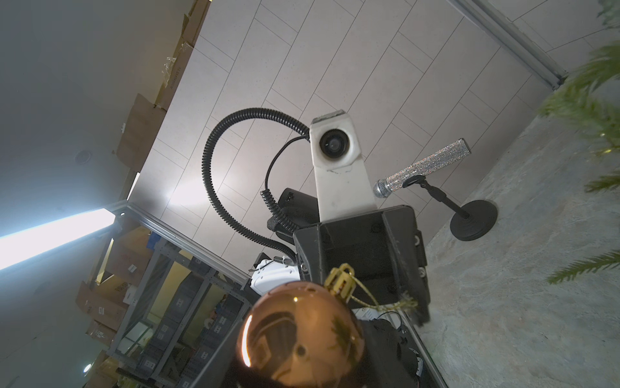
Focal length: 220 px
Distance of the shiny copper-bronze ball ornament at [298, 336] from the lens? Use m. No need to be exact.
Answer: 0.08 m.
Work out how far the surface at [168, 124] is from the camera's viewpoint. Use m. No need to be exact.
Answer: 0.71 m.
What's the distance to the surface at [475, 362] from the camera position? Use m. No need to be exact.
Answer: 0.42 m.
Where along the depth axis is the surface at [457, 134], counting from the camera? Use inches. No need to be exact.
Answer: 26 in.
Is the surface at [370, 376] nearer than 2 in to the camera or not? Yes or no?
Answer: No.
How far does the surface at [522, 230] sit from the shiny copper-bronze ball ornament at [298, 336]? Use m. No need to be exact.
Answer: 0.63 m.
